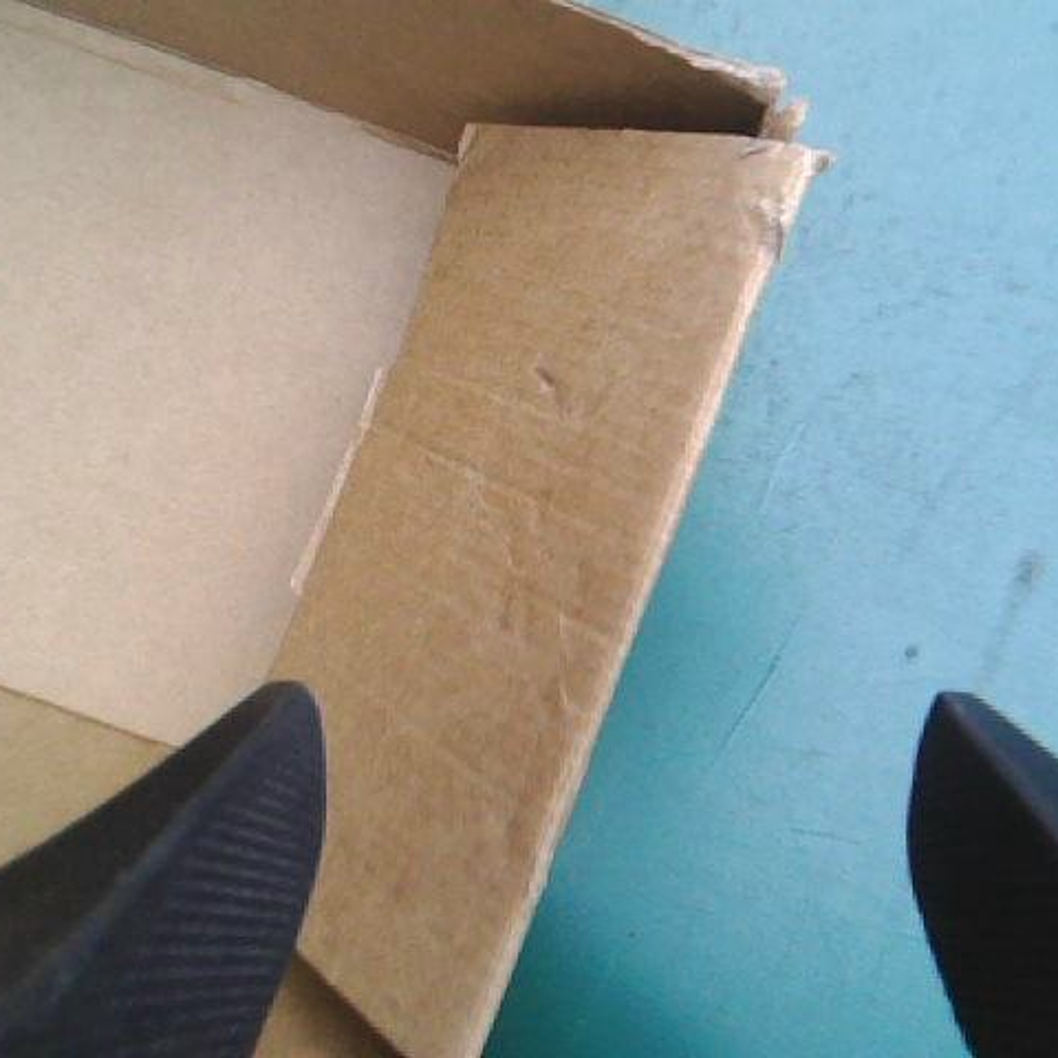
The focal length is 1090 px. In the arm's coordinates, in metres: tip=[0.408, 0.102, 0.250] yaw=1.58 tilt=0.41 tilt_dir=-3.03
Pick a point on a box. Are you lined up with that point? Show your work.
Box: at (327, 318)
Spot straight below the gripper: (625, 696)
Gap right in the picture ~ -0.085 m
Gap up in the picture ~ 0.081 m
Picture right, in the arm's axes = (cos(yaw), sin(yaw)) = (cos(1.58), sin(1.58)) = (-0.009, 1.000)
Picture up, in the arm's axes = (-sin(yaw), cos(yaw)) = (-1.000, -0.009)
Move = gap right * picture right + gap up * picture up = -0.085 * (-0.009, 1.000) + 0.081 * (-1.000, -0.009) = (-0.080, -0.086) m
New position = tip + move = (0.408, 0.102) + (-0.080, -0.086) = (0.328, 0.016) m
Length of the move = sqrt((-0.080)**2 + (-0.086)**2) = 0.117 m
Lined up (within 0.02 m)? 0.117 >= 0.02, so no
